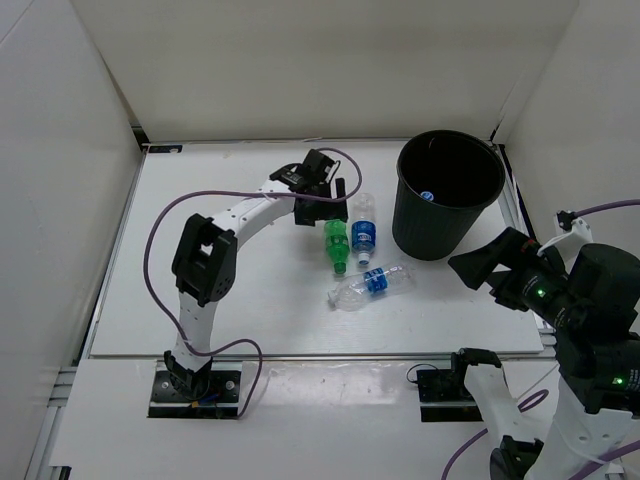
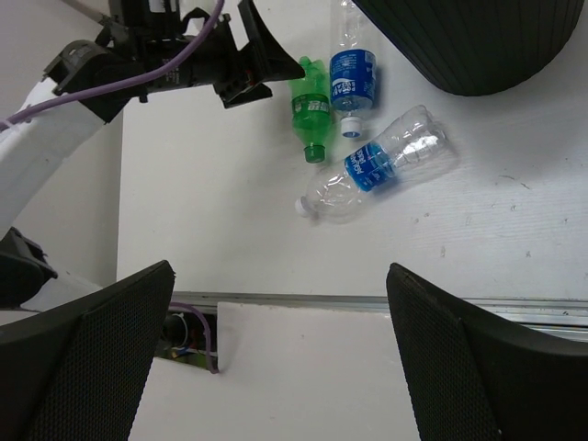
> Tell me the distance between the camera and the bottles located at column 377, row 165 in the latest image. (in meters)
I'd estimate 0.468m.
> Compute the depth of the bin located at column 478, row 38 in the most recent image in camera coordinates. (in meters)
It's 0.312m away.
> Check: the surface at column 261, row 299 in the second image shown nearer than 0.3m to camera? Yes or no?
No
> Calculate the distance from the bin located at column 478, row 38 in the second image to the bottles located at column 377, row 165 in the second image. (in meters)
Around 0.186m.
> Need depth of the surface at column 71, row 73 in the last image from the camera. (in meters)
It's 0.359m away.
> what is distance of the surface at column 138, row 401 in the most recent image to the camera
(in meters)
It's about 0.119m away.
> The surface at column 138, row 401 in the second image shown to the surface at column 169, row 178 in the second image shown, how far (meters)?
Around 0.749m.
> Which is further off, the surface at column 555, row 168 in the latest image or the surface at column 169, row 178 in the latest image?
The surface at column 169, row 178 in the latest image.
